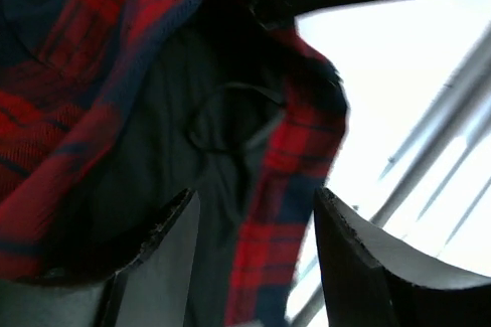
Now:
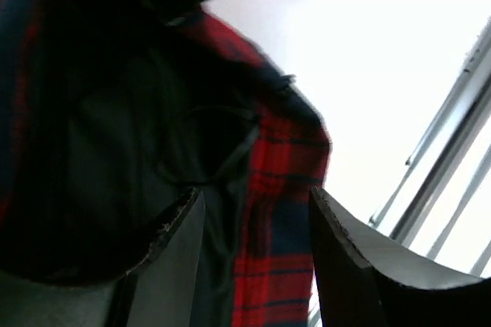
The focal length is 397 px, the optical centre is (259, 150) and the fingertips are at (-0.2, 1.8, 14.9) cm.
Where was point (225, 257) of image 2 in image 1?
[234, 221]
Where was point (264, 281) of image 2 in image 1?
[264, 246]
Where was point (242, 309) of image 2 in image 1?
[241, 270]
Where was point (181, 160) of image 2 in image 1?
[207, 132]
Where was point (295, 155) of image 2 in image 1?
[312, 139]
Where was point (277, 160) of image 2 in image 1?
[294, 141]
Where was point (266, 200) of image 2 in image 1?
[278, 176]
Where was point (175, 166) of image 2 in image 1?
[202, 135]
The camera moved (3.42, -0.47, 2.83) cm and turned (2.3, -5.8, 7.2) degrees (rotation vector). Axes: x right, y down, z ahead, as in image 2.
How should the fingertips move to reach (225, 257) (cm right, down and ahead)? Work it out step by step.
Same point in image 1: (234, 221)
Lens distortion: small
Without the rotation = (234, 221) rotated by (-2.3, 5.8, -7.2) degrees = (284, 238)
Parallax in x = 284 - 225 = 59 px
Pixels from centre = 284 - 259 = 25 px
Depth = (focal length * move right - pixels from centre * move ahead) / parallax = (397 * 3.42 - 25 * 2.83) / 59 = (1357.74 - 70.75) / 59 = 1286.99 / 59 = 21.8 cm
Right of the camera = (x - centre x) * depth / focal length = (225 - 259) * 21.8 / 397 = -1.9 cm
Down from the camera = (y - centre y) * depth / focal length = (257 - 150) * 21.8 / 397 = 5.9 cm
Offset = (right, down, depth) - fingertips = (-1.9, 5.9, 21.8) - (-0.2, 1.8, 14.9) = (-1.7, 4.1, 6.9) cm
Would closing now pinch that exact spot? no
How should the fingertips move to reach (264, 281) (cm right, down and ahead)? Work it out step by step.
Same point in image 1: (264, 246)
Lens distortion: small
Without the rotation = (264, 246) rotated by (-2.3, 5.8, -7.2) degrees = (318, 260)
Parallax in x = 318 - 264 = 54 px
Pixels from centre = 318 - 259 = 59 px
Depth = (focal length * move right - pixels from centre * move ahead) / parallax = (397 * 3.42 - 59 * 2.83) / 54 = (1357.74 - 166.97) / 54 = 1190.77 / 54 = 22.1 cm
Right of the camera = (x - centre x) * depth / focal length = (264 - 259) * 22.1 / 397 = 0.3 cm
Down from the camera = (y - centre y) * depth / focal length = (281 - 150) * 22.1 / 397 = 7.3 cm
Offset = (right, down, depth) - fingertips = (0.3, 7.3, 22.1) - (-0.2, 1.8, 14.9) = (0.5, 5.5, 7.2) cm
Would closing now pinch that exact spot? no
